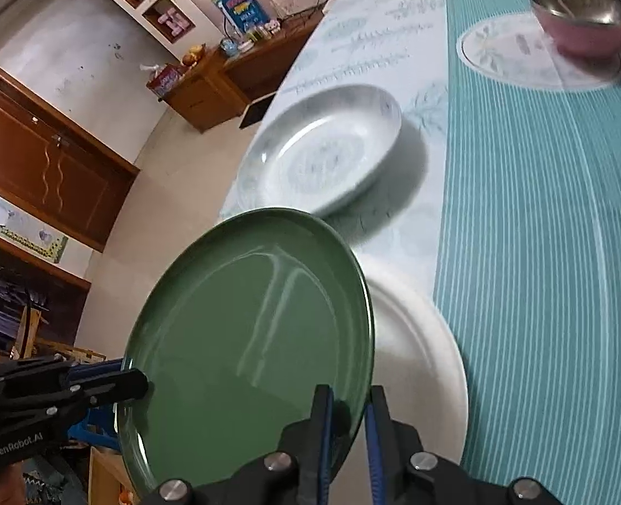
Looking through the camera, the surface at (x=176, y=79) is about 2.015 m away.
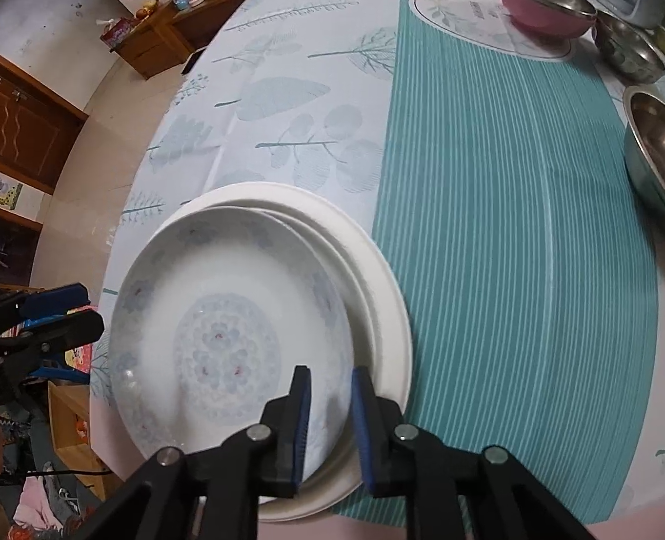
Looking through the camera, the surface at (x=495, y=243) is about 0.160 m away.
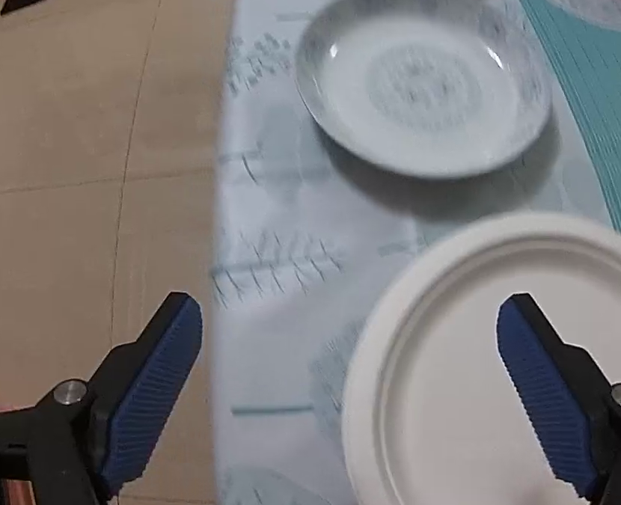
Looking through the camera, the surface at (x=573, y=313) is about 0.243 m away.
